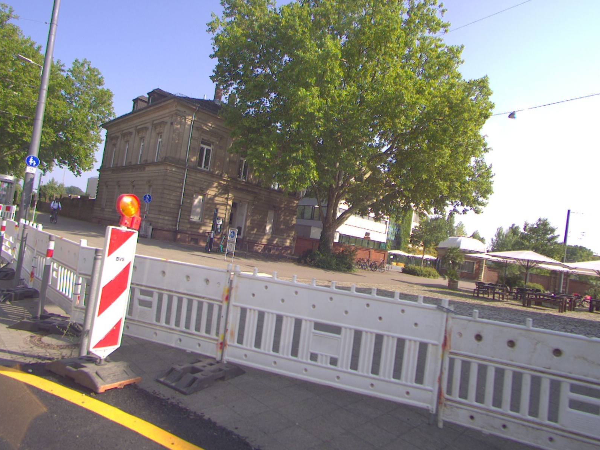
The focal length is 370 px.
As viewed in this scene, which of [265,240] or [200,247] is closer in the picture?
[200,247]

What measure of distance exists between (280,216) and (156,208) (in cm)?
1116

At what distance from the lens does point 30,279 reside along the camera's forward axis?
6.29 meters

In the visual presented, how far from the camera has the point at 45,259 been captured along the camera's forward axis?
5.81 m

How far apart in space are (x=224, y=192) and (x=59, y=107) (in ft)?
64.3

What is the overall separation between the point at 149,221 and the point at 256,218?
28.3ft

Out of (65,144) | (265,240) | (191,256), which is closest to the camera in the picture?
(191,256)

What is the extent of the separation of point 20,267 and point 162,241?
20905mm

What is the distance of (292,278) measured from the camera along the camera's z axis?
17.4 metres

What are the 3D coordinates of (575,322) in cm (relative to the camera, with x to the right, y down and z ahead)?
(1057, 360, 1388)

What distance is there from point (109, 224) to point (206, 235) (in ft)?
36.9

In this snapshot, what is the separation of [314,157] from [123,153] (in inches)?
802

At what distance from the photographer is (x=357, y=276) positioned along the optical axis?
81.5 feet

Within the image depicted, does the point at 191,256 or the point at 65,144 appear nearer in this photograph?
the point at 191,256

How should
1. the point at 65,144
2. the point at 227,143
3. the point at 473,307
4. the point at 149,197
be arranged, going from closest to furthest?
1. the point at 473,307
2. the point at 149,197
3. the point at 227,143
4. the point at 65,144

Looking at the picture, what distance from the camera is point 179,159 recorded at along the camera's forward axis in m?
27.1

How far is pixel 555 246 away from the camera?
3821 centimetres

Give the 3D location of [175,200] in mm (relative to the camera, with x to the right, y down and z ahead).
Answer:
(-8959, -1725, 26932)

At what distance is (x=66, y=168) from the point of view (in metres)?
45.1

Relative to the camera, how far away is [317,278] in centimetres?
1939

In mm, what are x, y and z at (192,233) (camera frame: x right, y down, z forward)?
(-8065, 640, 27896)

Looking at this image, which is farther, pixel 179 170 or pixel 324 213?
pixel 324 213

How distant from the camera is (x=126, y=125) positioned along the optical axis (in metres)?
34.0
